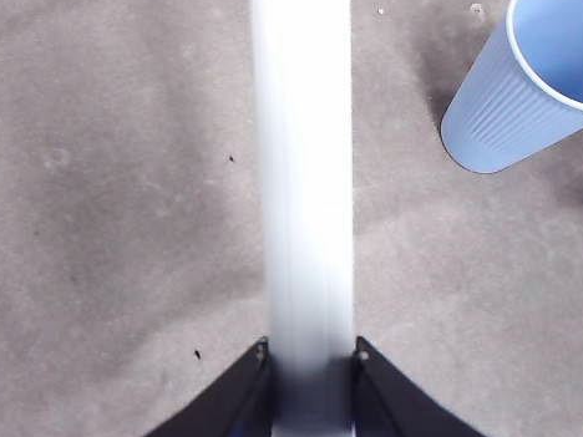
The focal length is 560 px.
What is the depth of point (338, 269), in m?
0.11
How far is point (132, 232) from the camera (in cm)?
32.1
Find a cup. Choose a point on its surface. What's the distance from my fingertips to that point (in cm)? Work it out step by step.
Where the fingertips would meet: at (312, 356), depth ≈ 13.3 cm
Cup: at (561, 64), depth ≈ 34.0 cm
Forward = object depth − fingertip depth = 34.0 − 13.3 = 20.7 cm
Right of the fingertips ≈ 14.9 cm
Down from the fingertips ≈ -13.4 cm
Straight-line distance = √(forward² + right² + down²) = √(20.7² + 14.9² + (-13.4)²) = 28.8 cm
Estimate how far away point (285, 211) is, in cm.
10.9
